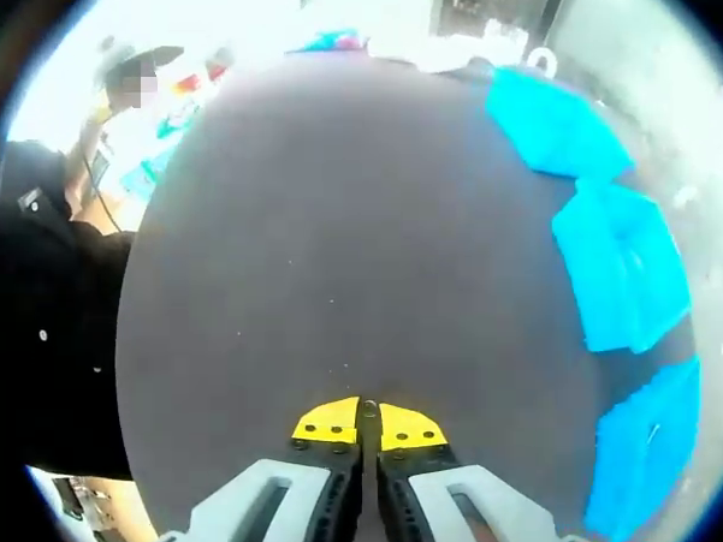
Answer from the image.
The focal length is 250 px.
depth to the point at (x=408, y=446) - 7 cm
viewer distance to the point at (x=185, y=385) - 12 cm
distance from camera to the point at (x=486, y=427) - 11 cm
